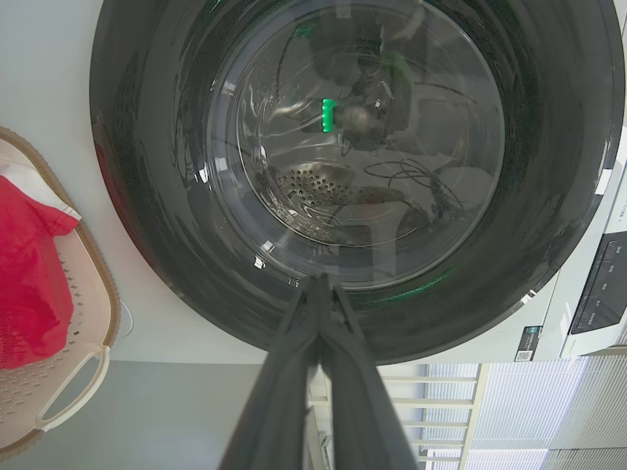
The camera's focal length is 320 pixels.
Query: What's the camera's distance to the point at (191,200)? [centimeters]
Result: Seen from the camera, the point at (191,200) lies at a depth of 32.0 centimeters.
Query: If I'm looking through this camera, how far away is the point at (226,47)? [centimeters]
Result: The point at (226,47) lies at roughly 27.1 centimeters from the camera.
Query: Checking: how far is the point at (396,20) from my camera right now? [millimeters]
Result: The point at (396,20) is at a depth of 263 millimeters.
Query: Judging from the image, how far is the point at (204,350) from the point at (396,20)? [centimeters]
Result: The 3D distance between the point at (204,350) and the point at (396,20) comes to 46.5 centimeters.
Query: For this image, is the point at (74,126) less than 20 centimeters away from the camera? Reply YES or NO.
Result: NO
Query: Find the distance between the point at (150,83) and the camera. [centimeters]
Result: The point at (150,83) is at a depth of 26.4 centimeters.
